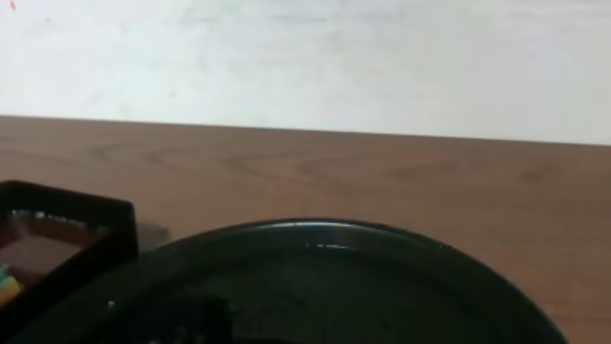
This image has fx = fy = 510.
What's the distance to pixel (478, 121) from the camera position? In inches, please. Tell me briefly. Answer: 22.7 in from the camera.
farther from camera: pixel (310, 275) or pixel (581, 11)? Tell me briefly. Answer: Probably pixel (581, 11).
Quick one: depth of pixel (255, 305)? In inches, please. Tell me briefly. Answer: 14.3 in or so.
